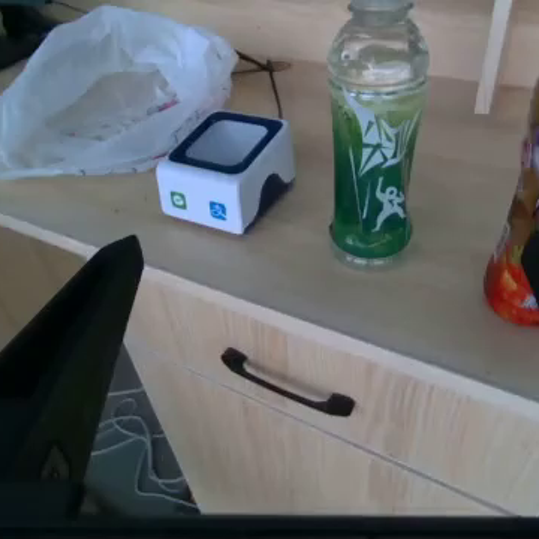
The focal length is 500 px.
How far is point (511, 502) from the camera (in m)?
0.393
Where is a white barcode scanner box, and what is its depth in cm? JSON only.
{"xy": [228, 171], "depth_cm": 42.7}
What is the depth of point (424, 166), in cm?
52.7
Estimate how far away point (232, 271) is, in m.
0.433
